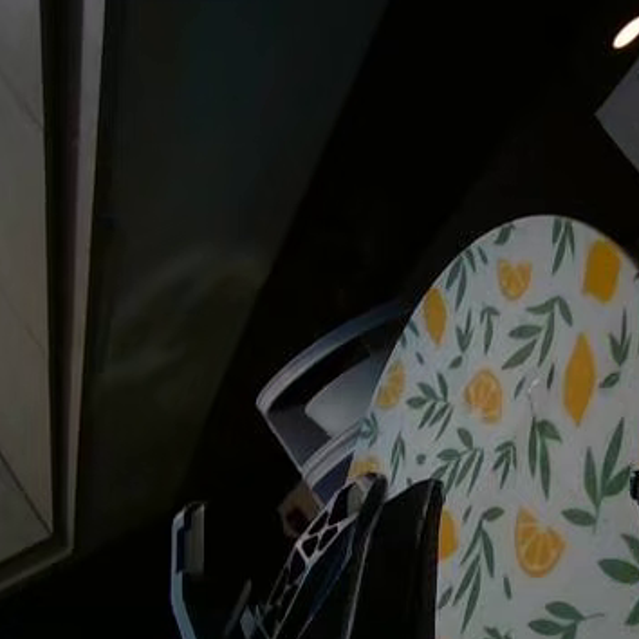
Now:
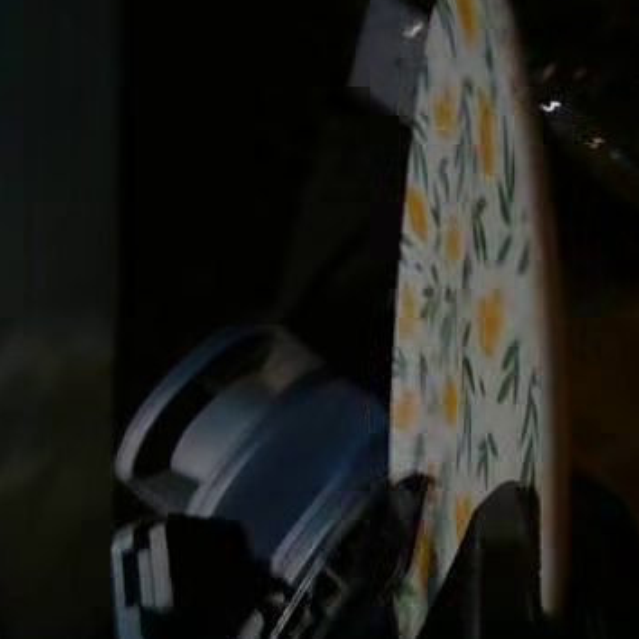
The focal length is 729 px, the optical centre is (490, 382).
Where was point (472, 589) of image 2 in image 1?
on the gripper
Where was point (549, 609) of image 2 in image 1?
on the gripper
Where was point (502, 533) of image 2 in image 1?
on the gripper
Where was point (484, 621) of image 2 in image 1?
on the gripper
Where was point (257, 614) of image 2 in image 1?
on the gripper
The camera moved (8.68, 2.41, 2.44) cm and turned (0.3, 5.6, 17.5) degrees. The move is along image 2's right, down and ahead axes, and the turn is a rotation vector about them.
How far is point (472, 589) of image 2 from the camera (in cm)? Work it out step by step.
Match in image 1: it moves with the camera, so can't triangulate
Depth by eye ≈ 7.8 cm
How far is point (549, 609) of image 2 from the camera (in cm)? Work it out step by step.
Match in image 1: it moves with the camera, so can't triangulate
Depth by eye ≈ 7.7 cm
